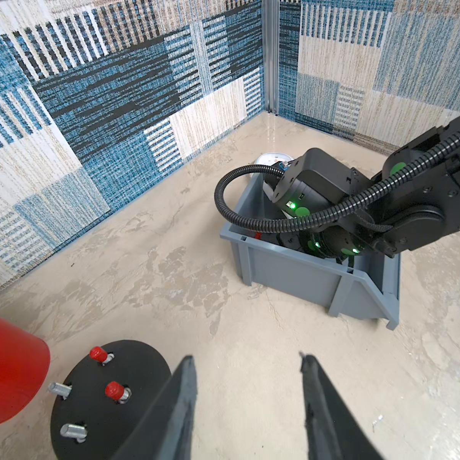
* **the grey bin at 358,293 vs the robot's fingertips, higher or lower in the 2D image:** higher
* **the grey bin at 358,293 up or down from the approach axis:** down
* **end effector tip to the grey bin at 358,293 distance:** 26.3 cm
